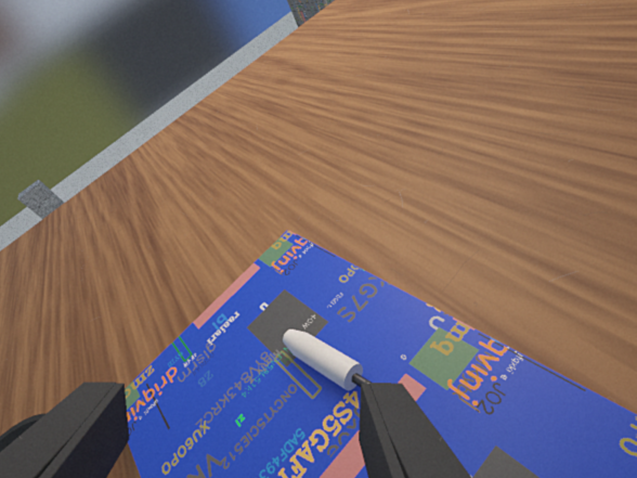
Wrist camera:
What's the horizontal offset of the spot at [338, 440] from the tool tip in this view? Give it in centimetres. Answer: right 3cm
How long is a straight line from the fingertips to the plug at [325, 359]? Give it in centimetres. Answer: 5cm
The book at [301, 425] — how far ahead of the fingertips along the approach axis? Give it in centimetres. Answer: 4cm
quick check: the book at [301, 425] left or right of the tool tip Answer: right
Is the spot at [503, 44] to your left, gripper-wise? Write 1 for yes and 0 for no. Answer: 0
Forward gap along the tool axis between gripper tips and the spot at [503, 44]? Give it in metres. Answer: 0.20m
